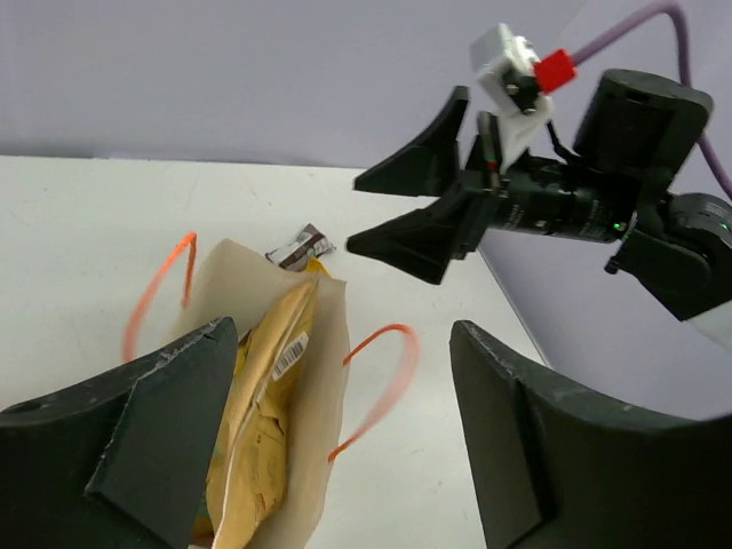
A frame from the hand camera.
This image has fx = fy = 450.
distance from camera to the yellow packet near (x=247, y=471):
11.9 in.
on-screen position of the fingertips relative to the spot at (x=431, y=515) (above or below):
Above.
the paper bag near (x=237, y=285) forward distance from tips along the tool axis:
6.3 in.
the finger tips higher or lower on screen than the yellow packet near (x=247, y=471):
Higher.
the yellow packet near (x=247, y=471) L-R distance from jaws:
Left 2.7 in.
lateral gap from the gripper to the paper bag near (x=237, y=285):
Left 3.9 in.
